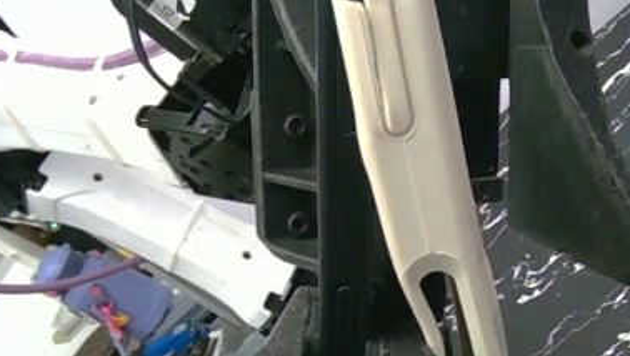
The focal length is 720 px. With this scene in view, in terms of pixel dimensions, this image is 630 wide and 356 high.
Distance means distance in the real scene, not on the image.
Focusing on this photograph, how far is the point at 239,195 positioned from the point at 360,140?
270 mm

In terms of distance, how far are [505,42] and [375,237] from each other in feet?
0.450

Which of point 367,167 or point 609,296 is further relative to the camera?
point 609,296

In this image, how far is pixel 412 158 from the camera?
0.112 m

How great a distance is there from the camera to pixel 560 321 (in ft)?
1.659

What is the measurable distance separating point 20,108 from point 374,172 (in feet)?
1.233

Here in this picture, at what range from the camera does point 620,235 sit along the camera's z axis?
0.182 metres

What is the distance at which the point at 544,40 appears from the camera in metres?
0.213

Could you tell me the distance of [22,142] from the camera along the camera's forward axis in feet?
1.538

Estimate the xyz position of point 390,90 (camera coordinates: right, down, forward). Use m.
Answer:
(0.012, -0.013, 0.109)

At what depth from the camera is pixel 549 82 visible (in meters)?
0.210

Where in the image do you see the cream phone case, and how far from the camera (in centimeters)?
(397, 79), 10.9 centimeters

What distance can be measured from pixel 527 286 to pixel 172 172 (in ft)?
1.006

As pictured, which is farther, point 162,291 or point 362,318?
point 162,291

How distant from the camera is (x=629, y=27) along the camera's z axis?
0.678m

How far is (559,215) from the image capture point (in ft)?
0.681

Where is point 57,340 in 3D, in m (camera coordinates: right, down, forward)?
(-0.532, 0.341, 1.551)

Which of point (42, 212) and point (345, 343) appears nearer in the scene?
point (345, 343)
